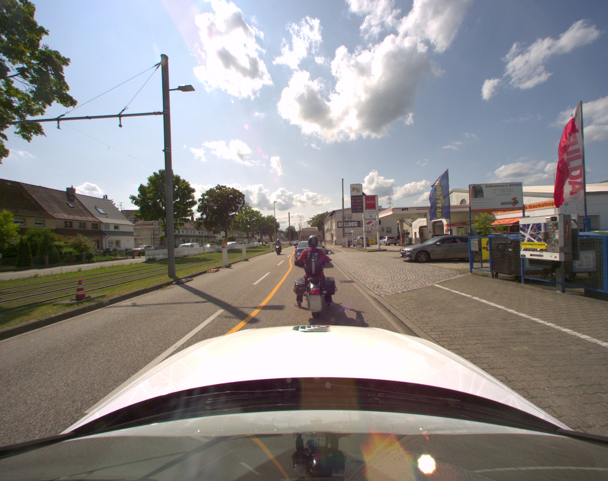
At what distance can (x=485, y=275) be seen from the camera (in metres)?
7.97

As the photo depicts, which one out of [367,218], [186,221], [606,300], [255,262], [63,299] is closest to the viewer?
[606,300]

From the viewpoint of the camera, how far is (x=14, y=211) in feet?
86.2

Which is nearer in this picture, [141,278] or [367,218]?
[141,278]

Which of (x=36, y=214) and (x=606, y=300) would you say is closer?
(x=606, y=300)

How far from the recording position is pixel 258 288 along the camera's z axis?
741 cm

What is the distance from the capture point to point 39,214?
2866 cm

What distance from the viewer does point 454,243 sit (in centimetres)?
1206

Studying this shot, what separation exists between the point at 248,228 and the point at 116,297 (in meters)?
50.3

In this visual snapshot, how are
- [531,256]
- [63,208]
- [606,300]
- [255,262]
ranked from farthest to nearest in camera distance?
1. [63,208]
2. [255,262]
3. [531,256]
4. [606,300]

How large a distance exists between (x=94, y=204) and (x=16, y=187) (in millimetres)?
9903

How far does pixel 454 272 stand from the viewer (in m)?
8.45

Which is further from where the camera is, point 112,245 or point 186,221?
point 112,245

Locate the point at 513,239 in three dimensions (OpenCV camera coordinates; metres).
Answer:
(6.06, 0.00, 6.70)

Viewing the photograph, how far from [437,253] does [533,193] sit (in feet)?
64.2

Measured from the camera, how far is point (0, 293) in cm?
843

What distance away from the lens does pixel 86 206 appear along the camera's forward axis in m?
37.0

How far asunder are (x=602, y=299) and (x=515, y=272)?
1.91 meters

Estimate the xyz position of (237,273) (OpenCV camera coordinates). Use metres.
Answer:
(-3.54, 1.67, 11.29)

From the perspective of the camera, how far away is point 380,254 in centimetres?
1907

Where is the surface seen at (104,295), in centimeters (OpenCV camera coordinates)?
(-590, 160, 657)

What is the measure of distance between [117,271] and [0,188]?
2872 centimetres

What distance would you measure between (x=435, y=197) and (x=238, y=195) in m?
33.4
